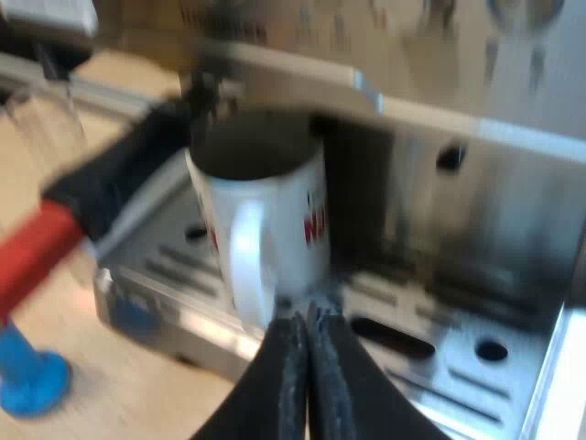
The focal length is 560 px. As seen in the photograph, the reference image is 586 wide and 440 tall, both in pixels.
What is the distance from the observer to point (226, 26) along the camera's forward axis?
0.712ft

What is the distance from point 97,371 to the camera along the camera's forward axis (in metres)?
0.429

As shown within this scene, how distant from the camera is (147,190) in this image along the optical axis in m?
0.498

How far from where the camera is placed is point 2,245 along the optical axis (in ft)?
0.793

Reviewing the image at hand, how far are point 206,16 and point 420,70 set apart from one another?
88mm

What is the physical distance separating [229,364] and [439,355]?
13.5cm

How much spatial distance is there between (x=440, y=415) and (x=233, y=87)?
210mm

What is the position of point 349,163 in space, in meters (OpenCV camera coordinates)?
(0.032, -0.045, 0.375)

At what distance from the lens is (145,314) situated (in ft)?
1.307

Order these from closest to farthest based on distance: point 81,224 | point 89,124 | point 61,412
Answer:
point 81,224
point 61,412
point 89,124

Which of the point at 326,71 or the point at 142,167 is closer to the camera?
the point at 326,71

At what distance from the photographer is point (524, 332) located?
34.7 centimetres

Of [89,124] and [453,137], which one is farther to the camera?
[89,124]

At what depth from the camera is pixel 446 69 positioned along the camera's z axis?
0.184 metres

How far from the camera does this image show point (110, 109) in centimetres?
69.7

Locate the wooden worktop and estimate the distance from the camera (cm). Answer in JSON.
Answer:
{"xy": [137, 394], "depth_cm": 41.2}

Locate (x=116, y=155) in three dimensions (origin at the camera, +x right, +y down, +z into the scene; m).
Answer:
(-0.092, -0.037, 0.280)

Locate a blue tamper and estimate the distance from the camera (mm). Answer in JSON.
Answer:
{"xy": [27, 376], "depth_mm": 383}

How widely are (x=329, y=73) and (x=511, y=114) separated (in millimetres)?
66
